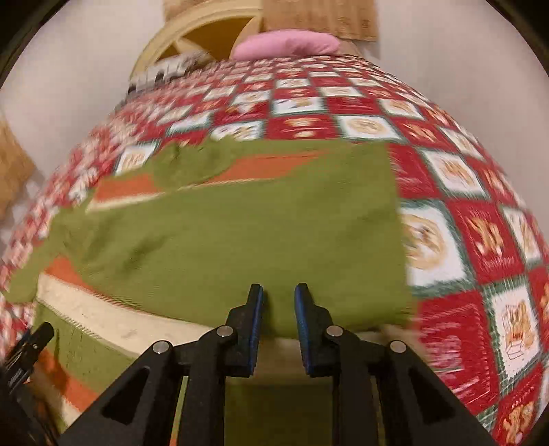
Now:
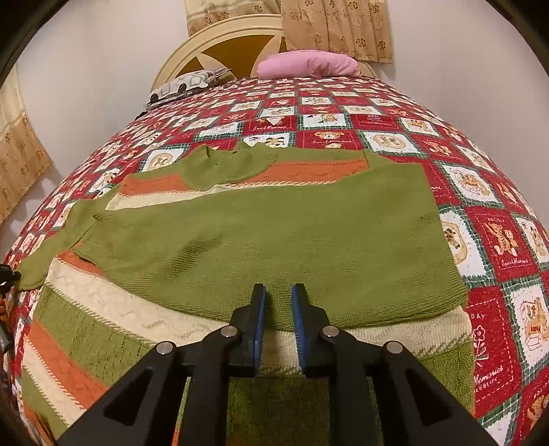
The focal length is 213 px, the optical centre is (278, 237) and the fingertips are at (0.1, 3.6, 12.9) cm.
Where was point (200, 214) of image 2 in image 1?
[161, 215]
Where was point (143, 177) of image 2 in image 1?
[116, 179]
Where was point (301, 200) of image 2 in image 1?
[262, 196]
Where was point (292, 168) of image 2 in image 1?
[257, 164]
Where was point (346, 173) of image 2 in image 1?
[311, 167]
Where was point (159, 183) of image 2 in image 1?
[130, 185]
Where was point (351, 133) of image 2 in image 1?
[325, 118]
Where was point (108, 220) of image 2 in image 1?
[83, 226]
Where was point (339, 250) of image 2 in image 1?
[300, 250]
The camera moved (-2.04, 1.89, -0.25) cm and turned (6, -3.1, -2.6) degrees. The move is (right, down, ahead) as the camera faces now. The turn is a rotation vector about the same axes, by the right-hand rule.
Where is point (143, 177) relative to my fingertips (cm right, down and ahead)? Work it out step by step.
Match in image 1: (116, 179)
Lens distortion: too large to triangulate
Depth ≈ 25.6 cm
Right of the camera ≈ -19.6 cm
Down from the camera ≈ -8.7 cm
From the fingertips = (right, down, depth) - fingertips = (-19.6, -8.7, 25.6) - (0.1, 3.6, 12.9) = (-19.7, -12.3, 12.7) cm
Between the fingers? no
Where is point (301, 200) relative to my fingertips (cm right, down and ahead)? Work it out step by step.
Match in image 1: (262, 196)
Lens distortion: small
Without the rotation = (262, 196) rotated by (-6, 3.1, 2.6) degrees = (275, 218)
Shift in x = 275 - 301 = -26 px
Pixels from centre = 275 - 278 = -3 px
Depth = (focal length × move right - pixels from centre × move ahead) / shift = (213 × (-2.04) - (-3) × (-0.25)) / (-26) = (-434.52 - 0.75) / (-26) = -435.27 / (-26) = 16.7 cm
Right of the camera = (x - centre x) × depth / focal length = (301 - 278) × 16.7 / 213 = 1.8 cm
Down from the camera = (y - centre y) × depth / focal length = (200 - 237) × 16.7 / 213 = -2.9 cm
From the fingertips = (right, down, depth) - fingertips = (1.8, -2.9, 16.7) - (0.1, 3.6, 12.9) = (1.7, -6.5, 3.8) cm
Between the fingers? no
